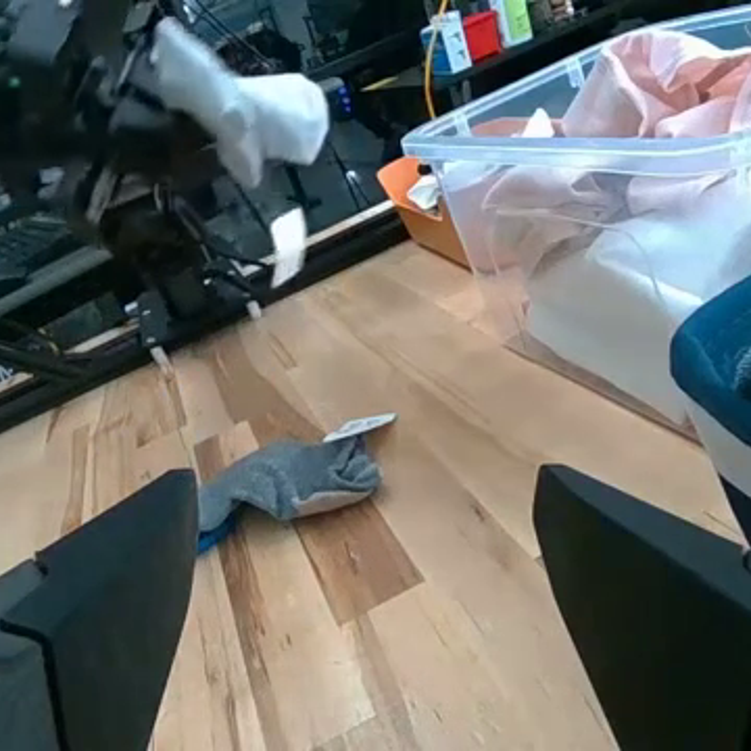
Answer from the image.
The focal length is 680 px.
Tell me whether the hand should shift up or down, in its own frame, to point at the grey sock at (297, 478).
down
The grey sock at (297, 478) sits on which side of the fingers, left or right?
left
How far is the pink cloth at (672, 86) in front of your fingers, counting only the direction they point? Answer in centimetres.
~28.6 centimetres
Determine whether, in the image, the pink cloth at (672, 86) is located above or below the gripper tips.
above
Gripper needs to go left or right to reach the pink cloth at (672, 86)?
right
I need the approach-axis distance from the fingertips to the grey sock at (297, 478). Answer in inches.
~10.1 inches
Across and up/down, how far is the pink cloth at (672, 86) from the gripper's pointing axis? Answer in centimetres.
right: 17.6 centimetres, up: 7.3 centimetres
